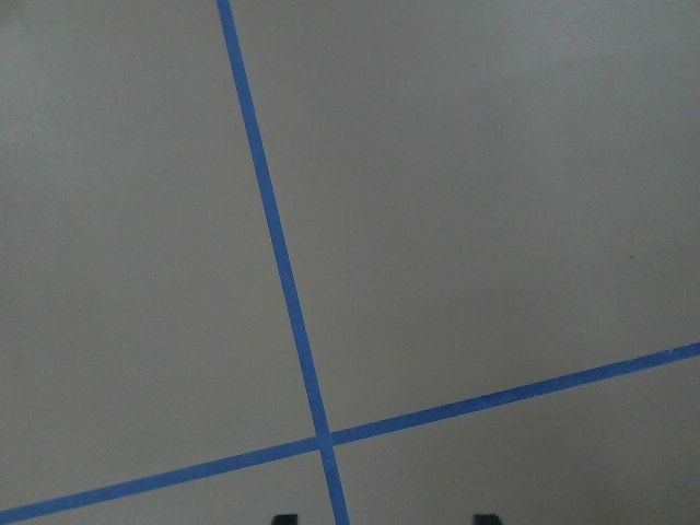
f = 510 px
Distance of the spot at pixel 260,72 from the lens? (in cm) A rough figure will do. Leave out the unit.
39
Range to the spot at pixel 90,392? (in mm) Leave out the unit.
371
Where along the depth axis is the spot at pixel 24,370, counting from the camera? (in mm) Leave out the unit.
371
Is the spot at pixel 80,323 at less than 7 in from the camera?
no
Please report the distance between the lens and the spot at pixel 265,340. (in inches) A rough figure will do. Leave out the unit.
15
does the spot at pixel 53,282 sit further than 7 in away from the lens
yes
